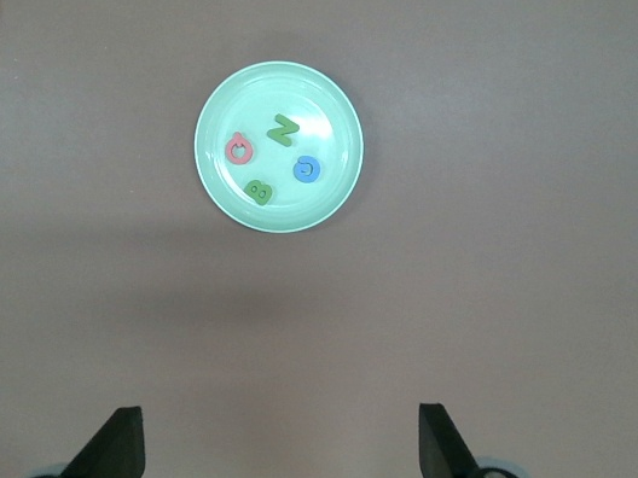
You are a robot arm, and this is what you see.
**Question:** What's the camera's distance to the spot at pixel (313, 289)?
(1) 1002 mm (2) 602 mm
**Answer:** 2

**Question:** distance camera the spot at pixel (434, 384)
(1) 1893 mm (2) 356 mm (3) 1085 mm (4) 621 mm
**Answer:** 4

**Question:** Estimate the true distance between the spot at pixel (67, 349) and the spot at pixel (100, 194).
(1) 217 mm (2) 318 mm
**Answer:** 1

**Question:** What distance is the spot at pixel (400, 22) from the camera at?
(1) 794 mm (2) 547 mm
**Answer:** 2

